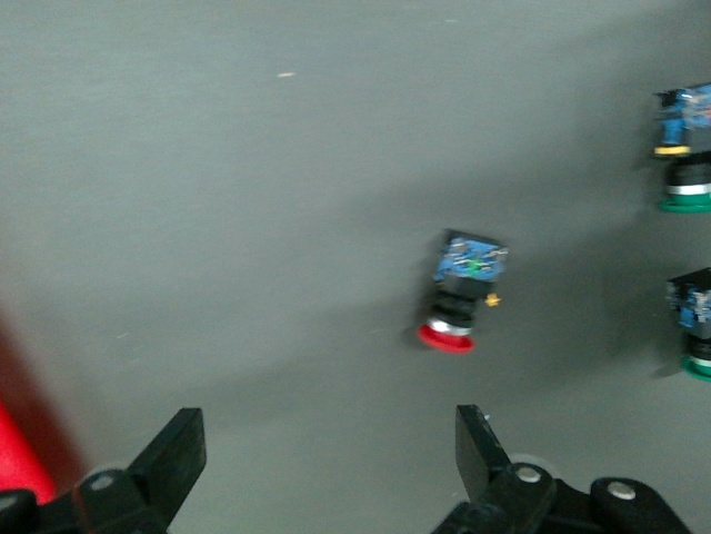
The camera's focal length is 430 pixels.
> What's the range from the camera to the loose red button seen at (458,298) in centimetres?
28
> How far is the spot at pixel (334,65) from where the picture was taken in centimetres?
26
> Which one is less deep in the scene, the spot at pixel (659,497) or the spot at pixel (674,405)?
spot at pixel (659,497)
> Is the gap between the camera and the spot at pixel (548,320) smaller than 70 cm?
yes
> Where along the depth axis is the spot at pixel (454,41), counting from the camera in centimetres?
26
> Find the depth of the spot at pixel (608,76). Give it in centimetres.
27
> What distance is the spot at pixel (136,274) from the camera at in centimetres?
29
